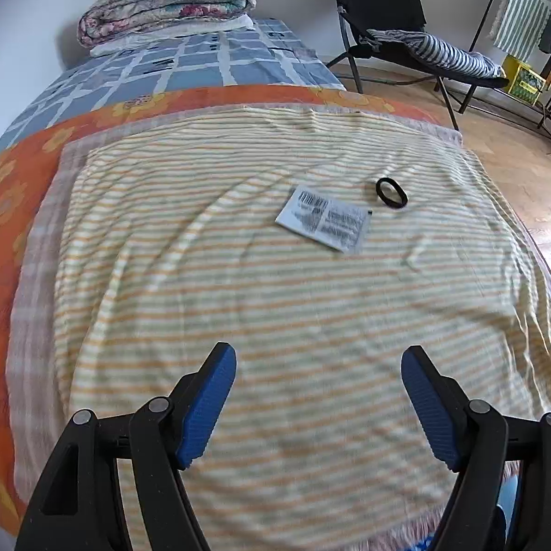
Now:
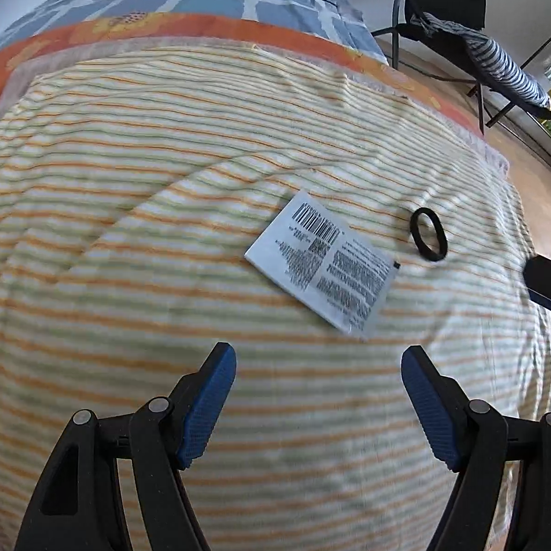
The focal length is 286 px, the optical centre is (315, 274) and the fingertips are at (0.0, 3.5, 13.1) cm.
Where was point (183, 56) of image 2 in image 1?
[199, 123]
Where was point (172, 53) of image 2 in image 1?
[191, 122]
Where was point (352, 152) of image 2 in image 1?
[327, 158]
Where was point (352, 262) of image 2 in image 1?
[340, 215]
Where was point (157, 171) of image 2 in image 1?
[210, 191]
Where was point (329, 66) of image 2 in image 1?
[299, 105]
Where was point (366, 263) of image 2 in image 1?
[348, 214]
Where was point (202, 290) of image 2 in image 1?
[255, 242]
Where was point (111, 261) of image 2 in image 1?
[197, 238]
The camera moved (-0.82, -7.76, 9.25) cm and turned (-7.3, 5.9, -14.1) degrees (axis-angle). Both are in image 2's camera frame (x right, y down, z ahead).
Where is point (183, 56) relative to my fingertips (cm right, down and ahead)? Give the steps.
Match in image 1: (199, 123)
Lens distortion: too large to triangulate
Estimated depth ≈ 16.8 cm
Right of the camera ≈ -11.2 cm
Down from the camera ≈ -18.4 cm
Offset = (right, down, depth) - fingertips = (-11.2, -18.4, 16.8) - (0.0, 3.5, 13.1) = (-11.2, -21.9, 3.7) cm
Between the fingers? no
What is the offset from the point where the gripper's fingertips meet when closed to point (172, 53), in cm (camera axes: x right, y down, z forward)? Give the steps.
Match in image 1: (191, 122)
Lens distortion: too large to triangulate
Estimated depth ≈ 16.5 cm
Right of the camera ≈ -12.3 cm
Down from the camera ≈ -18.9 cm
Offset = (right, down, depth) - fingertips = (-12.3, -18.9, 16.5) - (0.0, 3.5, 13.1) = (-12.3, -22.4, 3.4) cm
Between the fingers? no
